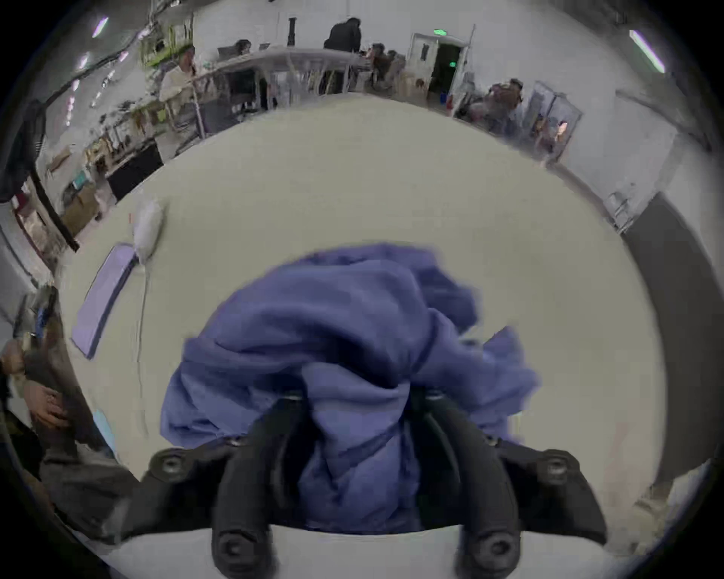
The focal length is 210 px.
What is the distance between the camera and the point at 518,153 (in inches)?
28.27
